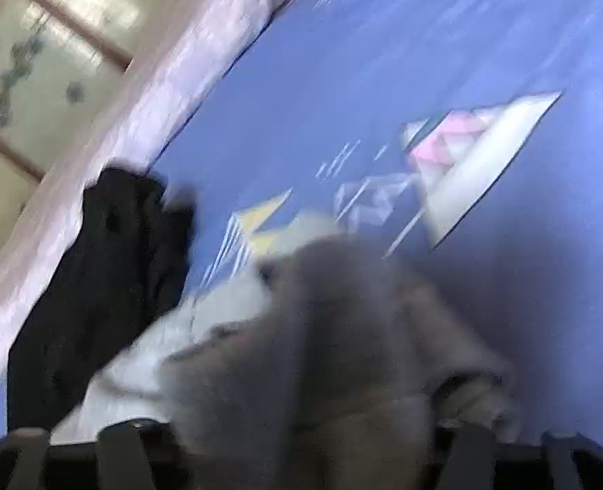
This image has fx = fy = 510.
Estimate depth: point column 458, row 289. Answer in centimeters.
about 19.7 centimeters
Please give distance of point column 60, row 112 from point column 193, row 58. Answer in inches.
about 60.7 inches
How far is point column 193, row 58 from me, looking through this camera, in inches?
about 31.3 inches
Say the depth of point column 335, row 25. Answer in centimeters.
about 53.3 centimeters
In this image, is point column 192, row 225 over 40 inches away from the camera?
no
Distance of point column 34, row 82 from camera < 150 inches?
yes
